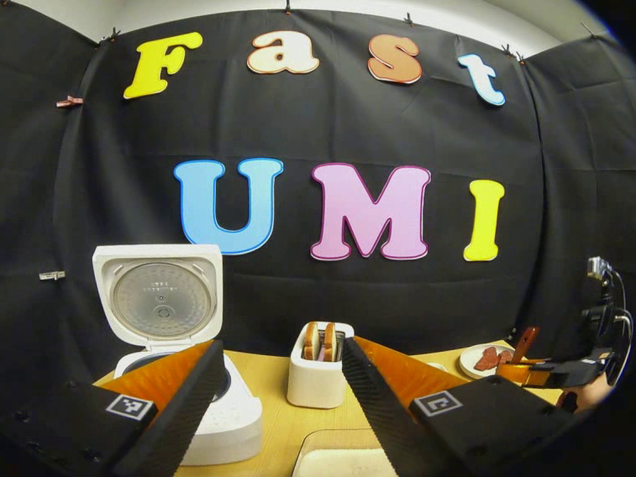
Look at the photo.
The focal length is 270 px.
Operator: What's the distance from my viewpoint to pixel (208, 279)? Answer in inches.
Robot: 18.6 inches
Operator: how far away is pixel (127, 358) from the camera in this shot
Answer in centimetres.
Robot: 39.2 centimetres
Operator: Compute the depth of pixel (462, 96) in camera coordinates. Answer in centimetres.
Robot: 73.3 centimetres
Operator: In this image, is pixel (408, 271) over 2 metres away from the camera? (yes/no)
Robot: No
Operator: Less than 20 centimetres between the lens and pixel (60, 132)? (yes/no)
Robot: No
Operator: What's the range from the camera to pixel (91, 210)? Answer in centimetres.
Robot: 67.1 centimetres
